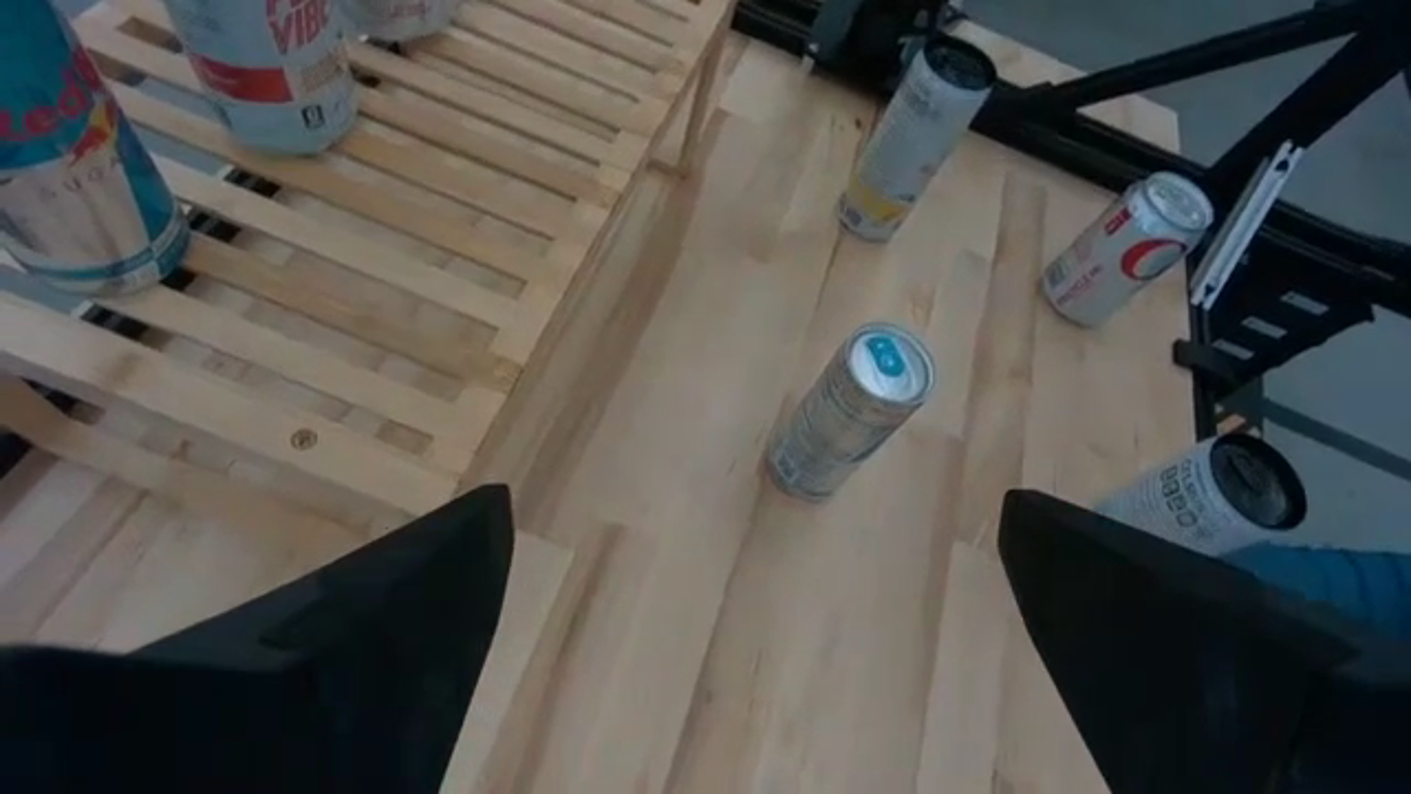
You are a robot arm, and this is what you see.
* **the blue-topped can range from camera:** 15.0 in
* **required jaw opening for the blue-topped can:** 2.0 in
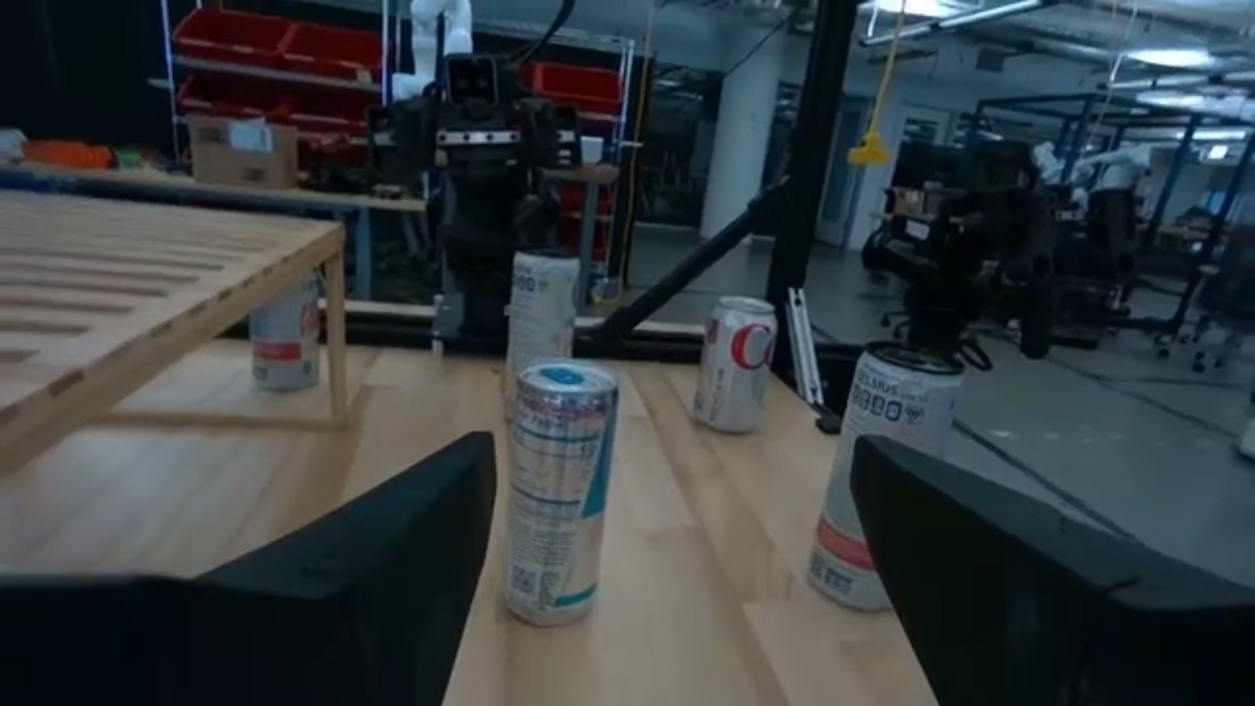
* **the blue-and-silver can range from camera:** 12.5 in
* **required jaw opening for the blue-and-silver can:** 2.0 in
